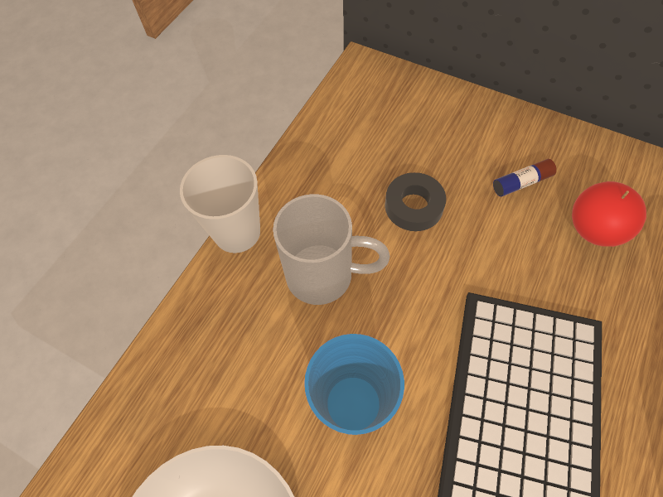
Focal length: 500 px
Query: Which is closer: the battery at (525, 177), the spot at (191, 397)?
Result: The spot at (191, 397)
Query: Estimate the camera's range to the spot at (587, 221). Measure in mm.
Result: 508 mm
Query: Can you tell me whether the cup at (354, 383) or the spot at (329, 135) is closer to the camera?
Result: The cup at (354, 383)
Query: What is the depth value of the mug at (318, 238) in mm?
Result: 534 mm
